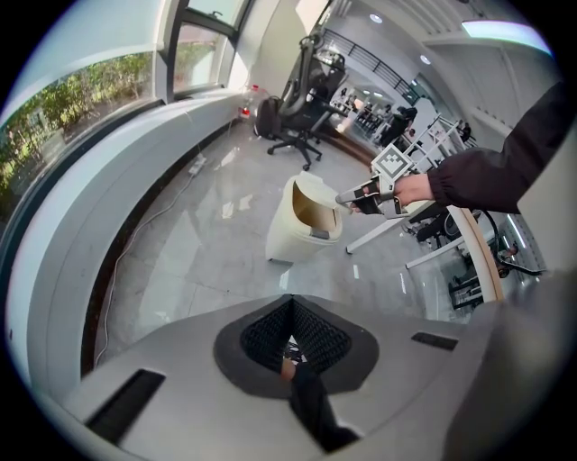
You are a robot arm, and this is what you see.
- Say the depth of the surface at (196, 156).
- 86.4 cm.
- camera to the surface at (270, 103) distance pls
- 106.4 cm.
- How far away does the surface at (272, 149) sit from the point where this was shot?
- 116.8 cm.
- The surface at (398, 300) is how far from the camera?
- 91.7 cm.
